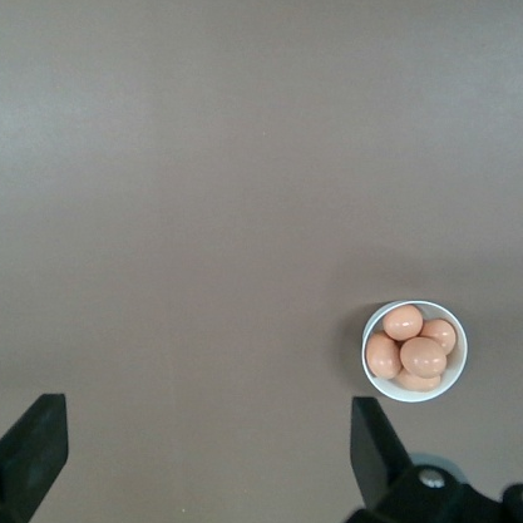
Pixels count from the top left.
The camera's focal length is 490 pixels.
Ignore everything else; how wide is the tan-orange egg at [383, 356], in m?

Approx. 0.036 meters.

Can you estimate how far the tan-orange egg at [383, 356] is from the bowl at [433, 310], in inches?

Approx. 3.2 inches.

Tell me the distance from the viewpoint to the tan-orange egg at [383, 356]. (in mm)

Approx. 539 millimeters.

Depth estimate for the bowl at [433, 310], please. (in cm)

Approx. 55.7 centimeters.

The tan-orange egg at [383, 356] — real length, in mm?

Approx. 50 millimeters.

